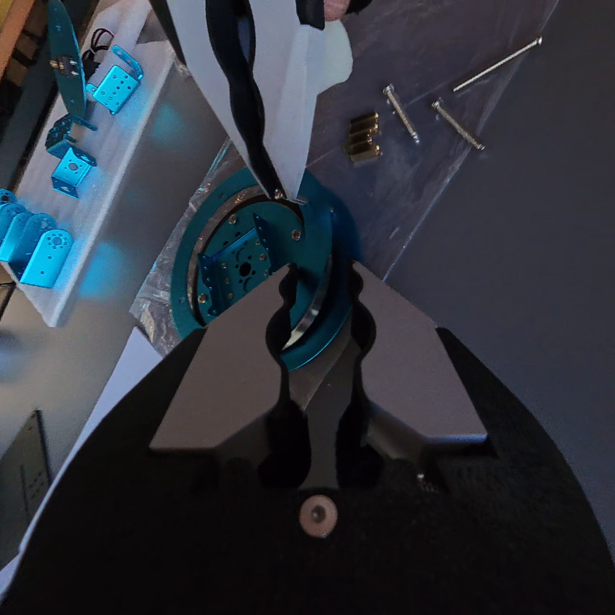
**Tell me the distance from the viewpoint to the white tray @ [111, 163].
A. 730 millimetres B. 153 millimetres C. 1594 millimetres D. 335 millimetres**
D

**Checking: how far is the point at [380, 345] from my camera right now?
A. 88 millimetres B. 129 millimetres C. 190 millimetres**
A

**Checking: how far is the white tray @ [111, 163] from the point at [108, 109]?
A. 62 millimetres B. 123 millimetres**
A

